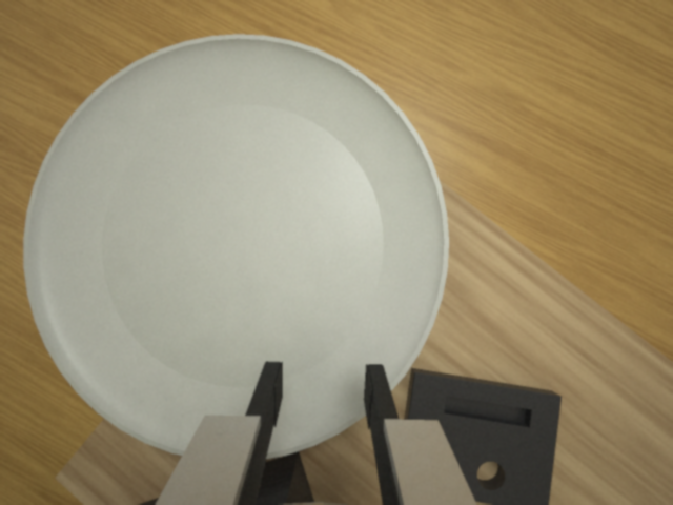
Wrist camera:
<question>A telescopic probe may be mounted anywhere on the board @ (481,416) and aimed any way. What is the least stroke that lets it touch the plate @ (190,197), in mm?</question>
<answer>11mm</answer>
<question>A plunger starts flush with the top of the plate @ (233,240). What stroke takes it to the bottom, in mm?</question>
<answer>14mm</answer>
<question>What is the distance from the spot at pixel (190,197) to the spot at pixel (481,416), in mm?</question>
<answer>203mm</answer>
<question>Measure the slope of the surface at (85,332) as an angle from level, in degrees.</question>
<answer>21°</answer>
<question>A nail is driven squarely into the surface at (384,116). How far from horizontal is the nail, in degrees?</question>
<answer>58°</answer>
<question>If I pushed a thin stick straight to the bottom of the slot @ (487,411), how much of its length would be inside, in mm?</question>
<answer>5mm</answer>
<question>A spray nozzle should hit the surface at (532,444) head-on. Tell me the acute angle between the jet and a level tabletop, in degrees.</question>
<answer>90°</answer>
